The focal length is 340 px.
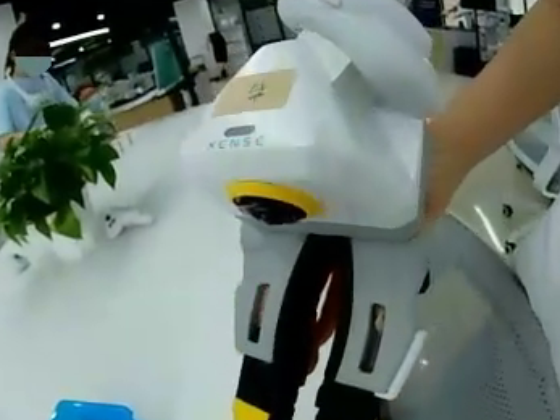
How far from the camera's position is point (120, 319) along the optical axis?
474mm

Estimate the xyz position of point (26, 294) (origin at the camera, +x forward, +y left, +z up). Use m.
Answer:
(0.611, 0.591, -0.168)

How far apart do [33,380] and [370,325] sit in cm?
56.1

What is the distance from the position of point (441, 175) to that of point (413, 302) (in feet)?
0.305

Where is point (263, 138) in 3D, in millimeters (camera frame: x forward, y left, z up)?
(80, 4, 17)

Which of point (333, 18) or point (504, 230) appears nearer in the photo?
point (333, 18)

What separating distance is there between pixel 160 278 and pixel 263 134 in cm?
51.2

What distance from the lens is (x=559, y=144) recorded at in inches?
36.76

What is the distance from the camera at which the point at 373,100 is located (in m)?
0.086

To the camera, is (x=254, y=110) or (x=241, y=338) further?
(x=241, y=338)

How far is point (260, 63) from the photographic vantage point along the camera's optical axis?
0.309 ft

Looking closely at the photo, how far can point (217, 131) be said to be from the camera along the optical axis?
0.292ft

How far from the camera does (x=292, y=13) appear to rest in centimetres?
8.4

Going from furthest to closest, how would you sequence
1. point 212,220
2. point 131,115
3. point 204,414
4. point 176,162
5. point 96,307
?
point 131,115 → point 176,162 → point 212,220 → point 96,307 → point 204,414

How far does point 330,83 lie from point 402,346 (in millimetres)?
92

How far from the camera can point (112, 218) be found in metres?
0.697

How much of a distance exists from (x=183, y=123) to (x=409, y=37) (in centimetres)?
147.7

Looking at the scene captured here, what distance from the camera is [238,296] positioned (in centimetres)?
15.2

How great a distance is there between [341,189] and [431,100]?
0.122 feet

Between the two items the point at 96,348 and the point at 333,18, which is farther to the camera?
the point at 96,348

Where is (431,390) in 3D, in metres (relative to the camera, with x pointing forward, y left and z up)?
(0.274, -0.150, -0.171)

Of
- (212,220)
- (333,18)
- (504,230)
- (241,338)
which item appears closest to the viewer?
(333,18)

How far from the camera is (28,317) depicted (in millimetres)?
538
